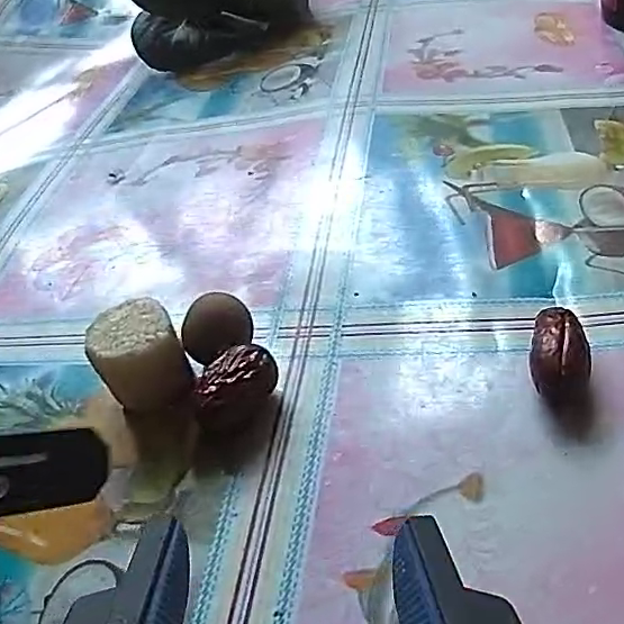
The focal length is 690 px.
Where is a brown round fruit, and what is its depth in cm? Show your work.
Position in the image: (220, 323)
Edges: (181, 341), (247, 307)
Size in pixels = sqrt((247 - 181)^2 + (341 - 307)^2) = 74 px
True size: about 2.2 cm
Depth = focal length * true size / size in pixels = 690 * 2.2 / 74 = 20.5 cm
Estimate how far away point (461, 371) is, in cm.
19.0
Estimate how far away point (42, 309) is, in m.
0.258
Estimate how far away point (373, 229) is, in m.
0.242
